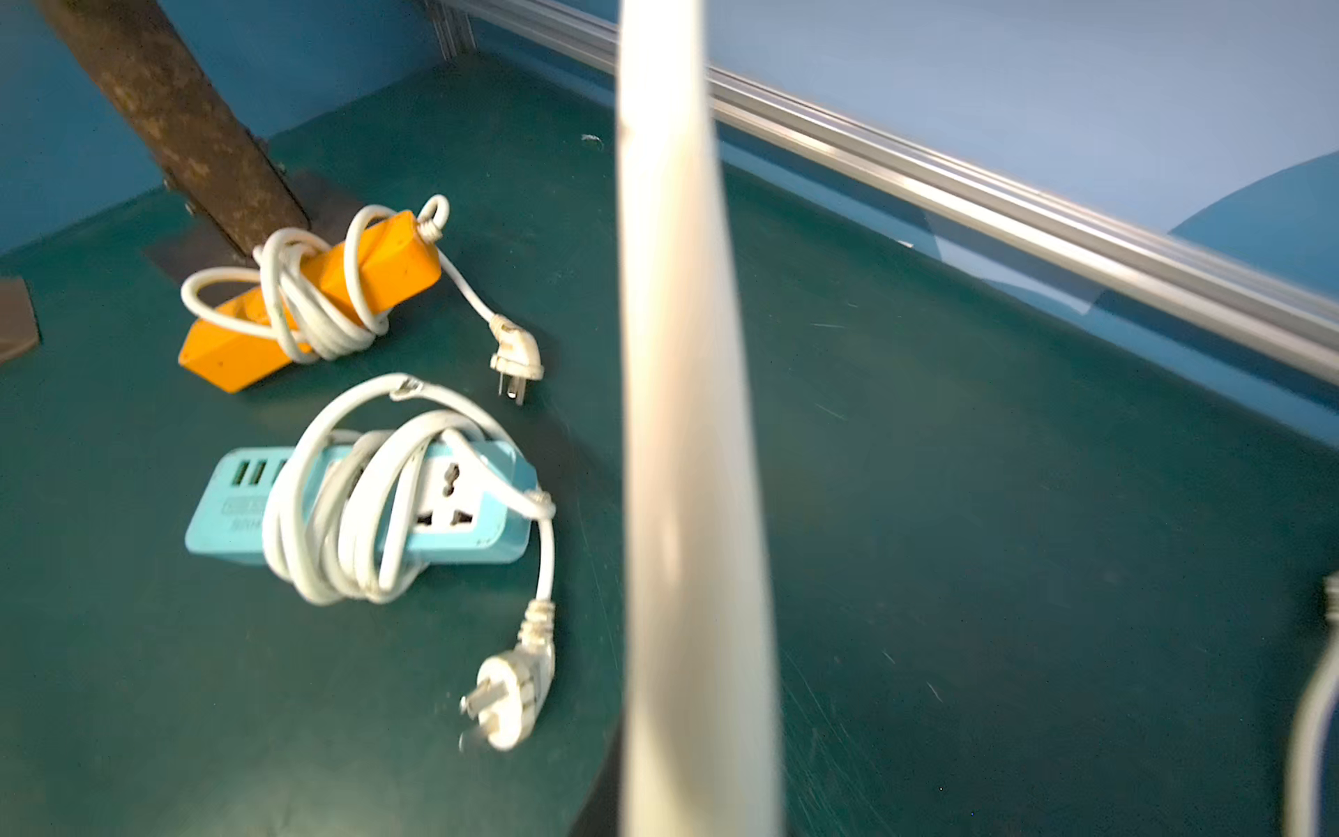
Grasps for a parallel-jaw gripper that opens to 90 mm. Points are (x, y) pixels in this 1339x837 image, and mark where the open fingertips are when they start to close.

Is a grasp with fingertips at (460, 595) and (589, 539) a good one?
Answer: No

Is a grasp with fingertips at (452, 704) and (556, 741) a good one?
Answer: Yes

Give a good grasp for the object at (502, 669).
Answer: [[440, 697], [588, 635]]

